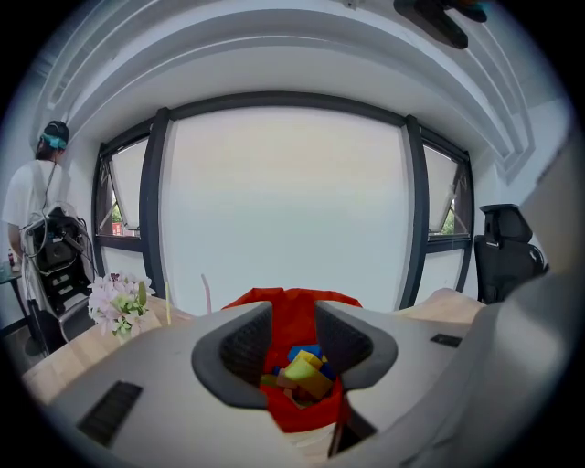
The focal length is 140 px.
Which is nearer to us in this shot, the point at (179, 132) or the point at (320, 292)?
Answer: The point at (320, 292)
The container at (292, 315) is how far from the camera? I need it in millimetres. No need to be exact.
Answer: ~198 mm
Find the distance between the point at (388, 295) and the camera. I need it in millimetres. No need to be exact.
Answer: ~773 mm
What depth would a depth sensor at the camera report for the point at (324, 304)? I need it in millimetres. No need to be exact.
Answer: ~93 mm
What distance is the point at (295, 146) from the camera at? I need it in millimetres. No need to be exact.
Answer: ~669 mm
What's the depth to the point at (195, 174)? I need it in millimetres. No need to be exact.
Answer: ~652 mm
